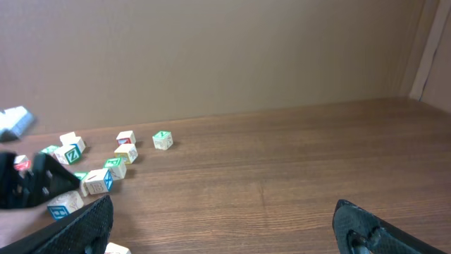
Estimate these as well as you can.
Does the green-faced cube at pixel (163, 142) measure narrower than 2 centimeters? No
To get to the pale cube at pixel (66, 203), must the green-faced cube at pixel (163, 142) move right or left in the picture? Left
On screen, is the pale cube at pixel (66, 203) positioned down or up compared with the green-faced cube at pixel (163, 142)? Down
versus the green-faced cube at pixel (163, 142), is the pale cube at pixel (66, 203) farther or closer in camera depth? Closer
